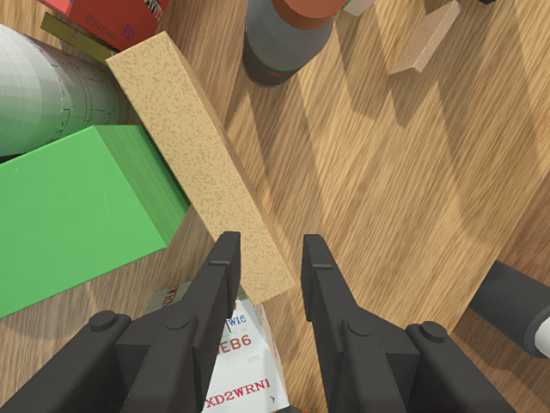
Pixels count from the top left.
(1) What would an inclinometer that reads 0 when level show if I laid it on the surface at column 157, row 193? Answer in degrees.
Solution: 90
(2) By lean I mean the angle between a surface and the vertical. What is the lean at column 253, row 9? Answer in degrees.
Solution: 18
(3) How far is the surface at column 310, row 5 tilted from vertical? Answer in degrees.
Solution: 90
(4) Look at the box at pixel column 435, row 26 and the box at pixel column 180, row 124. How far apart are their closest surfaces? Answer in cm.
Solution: 15.2
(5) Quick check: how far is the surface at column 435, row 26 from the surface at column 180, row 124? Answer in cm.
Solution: 20.8
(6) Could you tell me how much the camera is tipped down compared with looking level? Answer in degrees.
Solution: 71
